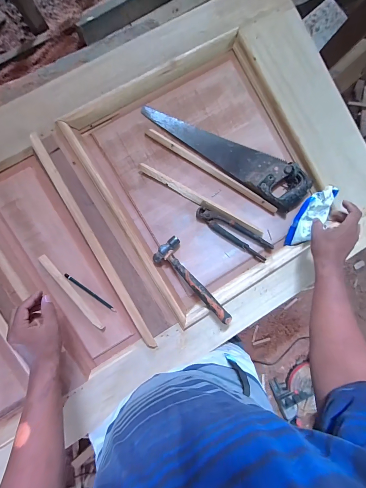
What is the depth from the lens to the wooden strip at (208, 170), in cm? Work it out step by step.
Edges: (147, 130), (276, 210)
Physical size parallel to the image plane ≈ 38.7 cm
Apparent size = √((276 − 147)² + (210 − 130)²) = 152 px
Focal length ≈ 240 px
Distance = focal length × physical size / apparent size = 240 × 38.7 / 152 = 61.1 cm
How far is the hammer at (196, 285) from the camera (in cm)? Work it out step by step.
Edges: (169, 239), (227, 325)
Physical size parallel to the image plane ≈ 25.4 cm
Apparent size = √((227 − 169)² + (325 − 239)²) = 104 px
Distance = focal length × physical size / apparent size = 240 × 25.4 / 104 = 58.6 cm
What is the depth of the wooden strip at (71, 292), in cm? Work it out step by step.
Edges: (40, 256), (103, 329)
Physical size parallel to the image plane ≈ 23.2 cm
Apparent size = √((103 − 40)² + (329 − 256)²) = 96 px
Distance = focal length × physical size / apparent size = 240 × 23.2 / 96 = 58.0 cm
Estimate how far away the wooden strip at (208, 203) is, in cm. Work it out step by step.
Edges: (138, 165), (262, 236)
Physical size parallel to the image plane ≈ 35.9 cm
Apparent size = √((262 − 138)² + (236 − 165)²) = 143 px
Distance = focal length × physical size / apparent size = 240 × 35.9 / 143 = 60.3 cm
